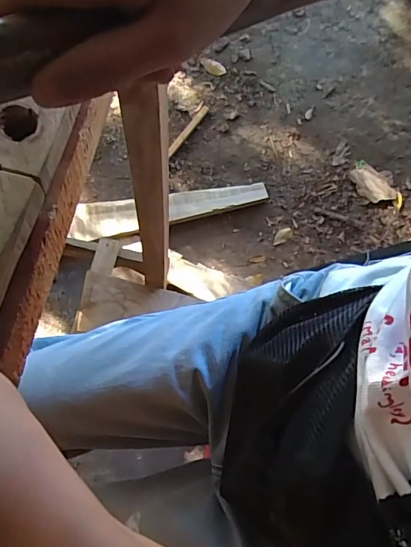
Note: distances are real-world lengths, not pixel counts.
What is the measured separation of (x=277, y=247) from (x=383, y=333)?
93.3cm

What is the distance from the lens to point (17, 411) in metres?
0.17

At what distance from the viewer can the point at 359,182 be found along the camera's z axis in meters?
1.29

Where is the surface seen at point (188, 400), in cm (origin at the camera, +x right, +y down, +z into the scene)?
(-1.7, 11.8, 42.0)

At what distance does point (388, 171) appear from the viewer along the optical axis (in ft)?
4.27

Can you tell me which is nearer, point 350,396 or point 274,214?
point 350,396

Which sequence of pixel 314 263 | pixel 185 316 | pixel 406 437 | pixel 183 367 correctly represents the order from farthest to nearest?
pixel 314 263 → pixel 185 316 → pixel 183 367 → pixel 406 437

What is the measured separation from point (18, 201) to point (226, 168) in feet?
3.73

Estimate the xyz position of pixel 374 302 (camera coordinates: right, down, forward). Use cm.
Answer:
(12.8, 2.2, 35.7)

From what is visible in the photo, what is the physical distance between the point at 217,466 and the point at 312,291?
19.6cm

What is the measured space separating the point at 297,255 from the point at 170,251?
340mm

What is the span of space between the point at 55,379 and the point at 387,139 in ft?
3.97

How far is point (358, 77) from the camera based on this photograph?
1361mm

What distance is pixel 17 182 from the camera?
22.8 centimetres

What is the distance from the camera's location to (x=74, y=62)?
0.16 metres

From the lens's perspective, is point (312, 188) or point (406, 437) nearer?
point (406, 437)

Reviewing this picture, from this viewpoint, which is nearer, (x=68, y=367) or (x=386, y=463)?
(x=386, y=463)

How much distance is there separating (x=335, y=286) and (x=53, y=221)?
0.28 metres

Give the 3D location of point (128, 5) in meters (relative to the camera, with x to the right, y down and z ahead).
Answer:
(-0.027, -0.094, 0.158)

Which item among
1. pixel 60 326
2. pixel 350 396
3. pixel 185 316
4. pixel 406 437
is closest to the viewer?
pixel 406 437

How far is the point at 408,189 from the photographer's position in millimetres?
1285

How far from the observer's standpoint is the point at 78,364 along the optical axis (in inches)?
17.69

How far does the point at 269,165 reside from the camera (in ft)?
4.29
